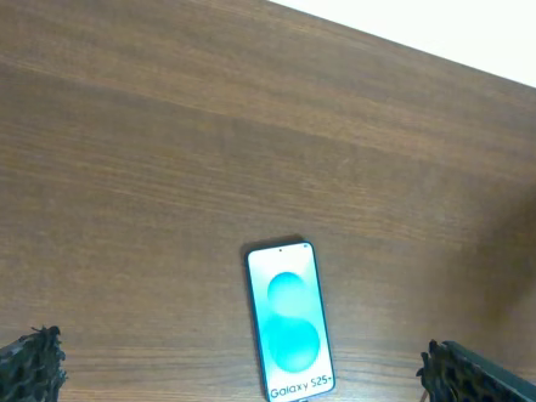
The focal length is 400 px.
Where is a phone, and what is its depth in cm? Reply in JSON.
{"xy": [292, 334], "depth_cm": 40.4}
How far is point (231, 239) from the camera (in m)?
0.405
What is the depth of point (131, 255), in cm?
37.4
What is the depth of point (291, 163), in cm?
43.6
